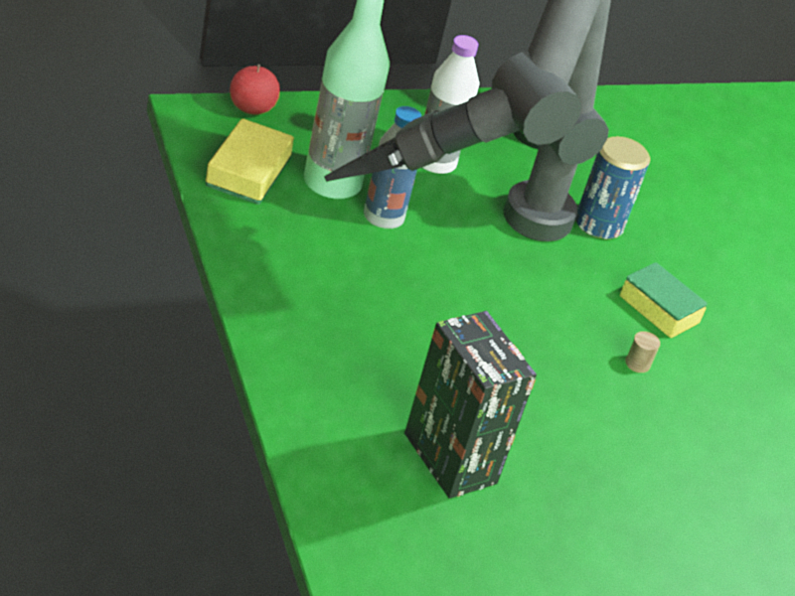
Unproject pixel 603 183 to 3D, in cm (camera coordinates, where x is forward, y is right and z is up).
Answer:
(189.7, 26.0, 14.5)

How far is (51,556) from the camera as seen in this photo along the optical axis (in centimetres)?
243.9

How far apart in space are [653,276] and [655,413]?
0.209 meters

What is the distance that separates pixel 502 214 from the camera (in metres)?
1.952

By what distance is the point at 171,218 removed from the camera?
10.257 feet

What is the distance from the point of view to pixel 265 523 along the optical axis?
2.574m

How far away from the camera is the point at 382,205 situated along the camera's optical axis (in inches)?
73.26

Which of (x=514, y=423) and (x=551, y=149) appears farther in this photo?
(x=551, y=149)

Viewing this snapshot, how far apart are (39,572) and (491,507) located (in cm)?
109.9

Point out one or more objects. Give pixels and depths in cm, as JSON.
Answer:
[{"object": "cylinder", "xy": [642, 352], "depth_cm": 175.3}]

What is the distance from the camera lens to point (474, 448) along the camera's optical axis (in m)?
1.524

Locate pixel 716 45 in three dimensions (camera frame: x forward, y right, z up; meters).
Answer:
(4.114, 0.874, 0.692)

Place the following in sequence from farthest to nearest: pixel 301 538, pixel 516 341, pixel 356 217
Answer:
pixel 356 217 → pixel 516 341 → pixel 301 538

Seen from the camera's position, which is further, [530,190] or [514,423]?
[530,190]

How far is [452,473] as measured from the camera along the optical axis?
154.9 cm

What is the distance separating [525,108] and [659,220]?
478mm

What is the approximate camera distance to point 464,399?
4.913 ft

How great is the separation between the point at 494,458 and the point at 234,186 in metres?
0.526
